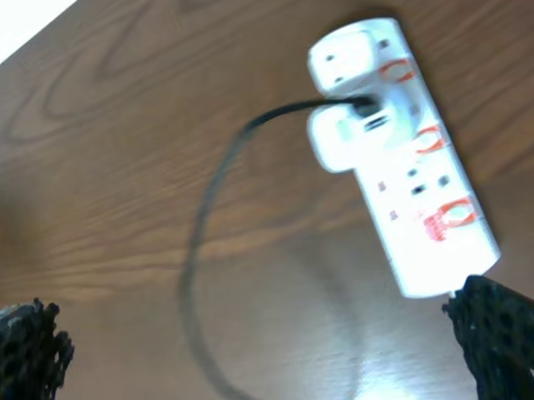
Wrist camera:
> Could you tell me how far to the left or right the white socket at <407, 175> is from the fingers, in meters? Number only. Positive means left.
-0.120
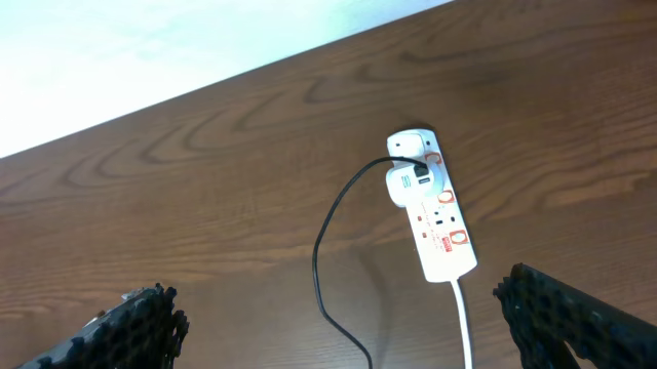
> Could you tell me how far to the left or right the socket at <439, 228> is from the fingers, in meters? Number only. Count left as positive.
-0.145
